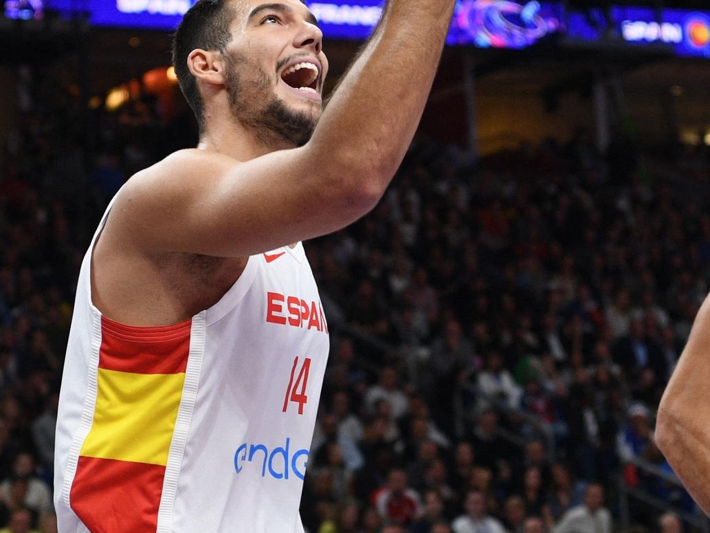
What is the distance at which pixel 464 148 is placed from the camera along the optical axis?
28.3 m

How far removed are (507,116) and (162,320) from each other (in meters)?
28.7

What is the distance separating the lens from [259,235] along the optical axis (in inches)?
111

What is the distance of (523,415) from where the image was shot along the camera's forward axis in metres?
16.3

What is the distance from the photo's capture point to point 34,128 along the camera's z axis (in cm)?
2243

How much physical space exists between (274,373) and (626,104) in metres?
29.5

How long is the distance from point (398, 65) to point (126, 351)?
0.90 metres

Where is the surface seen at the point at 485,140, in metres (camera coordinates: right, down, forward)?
(2.50, -2.41, 31.23)

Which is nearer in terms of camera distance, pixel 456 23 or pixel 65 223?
pixel 65 223

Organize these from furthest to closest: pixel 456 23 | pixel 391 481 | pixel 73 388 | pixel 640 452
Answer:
pixel 456 23 > pixel 640 452 > pixel 391 481 > pixel 73 388

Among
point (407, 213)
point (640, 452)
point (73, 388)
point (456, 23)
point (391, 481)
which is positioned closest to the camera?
point (73, 388)

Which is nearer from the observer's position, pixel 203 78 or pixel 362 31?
pixel 203 78

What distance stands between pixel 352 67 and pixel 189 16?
909 mm

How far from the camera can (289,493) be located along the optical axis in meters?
3.33

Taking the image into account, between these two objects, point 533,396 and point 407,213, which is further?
point 407,213

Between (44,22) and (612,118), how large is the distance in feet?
42.9

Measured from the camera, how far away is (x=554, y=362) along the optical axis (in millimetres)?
18344

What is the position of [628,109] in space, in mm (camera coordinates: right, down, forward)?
(5397, -3089, 32038)

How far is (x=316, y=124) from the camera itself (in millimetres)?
3064

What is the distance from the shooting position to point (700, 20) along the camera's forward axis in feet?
92.1

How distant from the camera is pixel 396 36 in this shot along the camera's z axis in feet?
8.74

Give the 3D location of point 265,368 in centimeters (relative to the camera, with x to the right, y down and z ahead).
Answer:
(-18, 20, 328)

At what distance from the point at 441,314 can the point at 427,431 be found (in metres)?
3.75
